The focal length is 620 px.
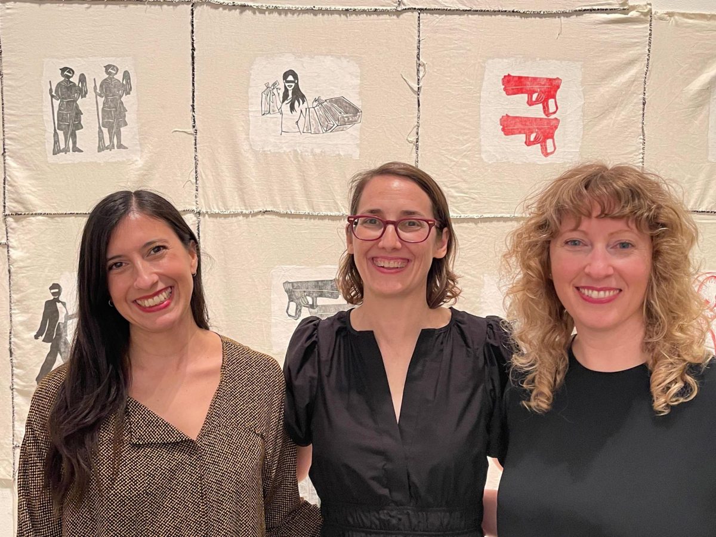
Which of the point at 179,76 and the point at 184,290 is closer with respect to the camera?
the point at 184,290

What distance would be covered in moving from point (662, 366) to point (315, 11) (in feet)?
6.16

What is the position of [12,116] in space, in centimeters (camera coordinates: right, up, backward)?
(-138, 61, -249)

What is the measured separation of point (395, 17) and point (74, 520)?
2.04 m

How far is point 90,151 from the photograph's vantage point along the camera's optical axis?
2.50m

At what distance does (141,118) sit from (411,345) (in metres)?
1.55

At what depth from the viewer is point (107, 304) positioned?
4.74 feet

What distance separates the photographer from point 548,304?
56.9 inches

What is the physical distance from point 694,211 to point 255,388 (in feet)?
6.63

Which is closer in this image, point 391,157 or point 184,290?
point 184,290

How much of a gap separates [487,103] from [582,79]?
0.39 m

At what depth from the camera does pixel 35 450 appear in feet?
4.47

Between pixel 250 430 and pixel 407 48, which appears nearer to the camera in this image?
pixel 250 430

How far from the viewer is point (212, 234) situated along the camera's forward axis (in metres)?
2.52

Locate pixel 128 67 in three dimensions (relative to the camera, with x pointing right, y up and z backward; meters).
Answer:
(-0.91, 0.80, -2.47)

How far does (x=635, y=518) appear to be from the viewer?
1.17 m

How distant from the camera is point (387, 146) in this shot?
99.0 inches

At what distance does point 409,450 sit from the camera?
1.47 metres

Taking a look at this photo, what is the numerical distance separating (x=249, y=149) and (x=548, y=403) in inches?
63.4

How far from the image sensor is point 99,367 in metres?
1.42

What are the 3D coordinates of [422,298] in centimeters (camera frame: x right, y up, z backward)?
(17, -8, -165)
